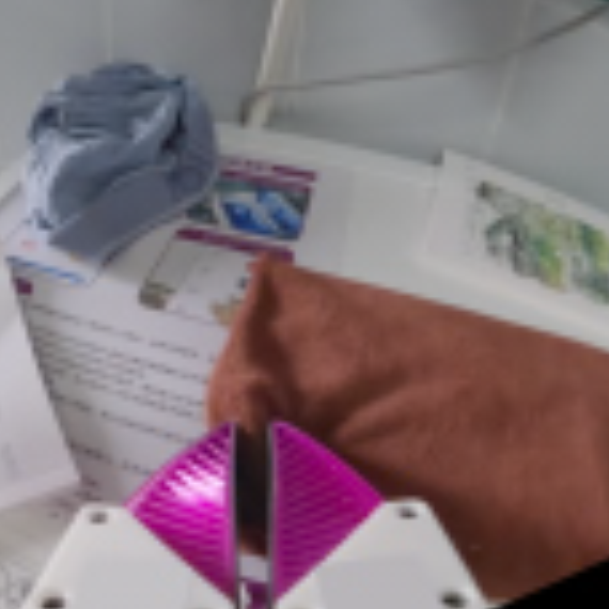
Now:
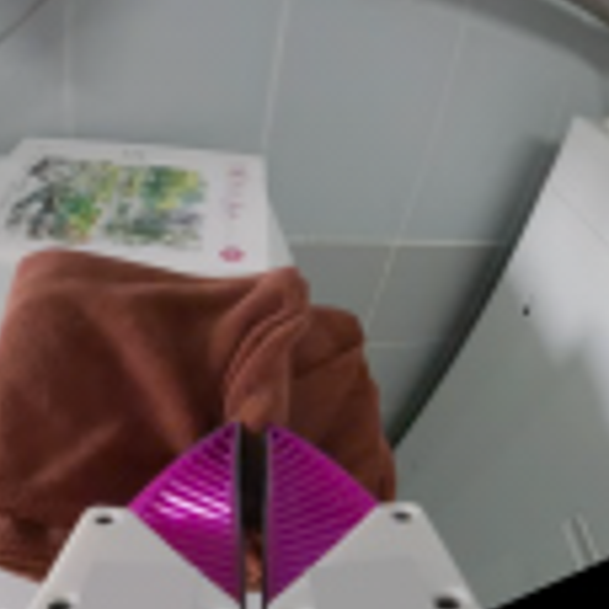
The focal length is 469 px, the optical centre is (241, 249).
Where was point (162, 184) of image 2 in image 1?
[592, 242]
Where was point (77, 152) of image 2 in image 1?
[509, 184]
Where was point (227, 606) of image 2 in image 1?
on the gripper
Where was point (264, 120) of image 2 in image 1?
out of view
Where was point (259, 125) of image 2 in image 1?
out of view
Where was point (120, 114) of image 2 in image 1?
[536, 155]
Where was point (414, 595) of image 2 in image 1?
on the gripper
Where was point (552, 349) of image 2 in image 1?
out of view
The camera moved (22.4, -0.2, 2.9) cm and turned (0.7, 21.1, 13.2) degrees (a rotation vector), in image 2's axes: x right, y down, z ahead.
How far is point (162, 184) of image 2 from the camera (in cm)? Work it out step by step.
In image 1: (592, 242)
Lens distortion: too large to triangulate
Estimated depth ~ 37.5 cm
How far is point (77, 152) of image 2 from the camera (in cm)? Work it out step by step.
In image 1: (509, 184)
Lens distortion: too large to triangulate
Estimated depth ~ 40.1 cm
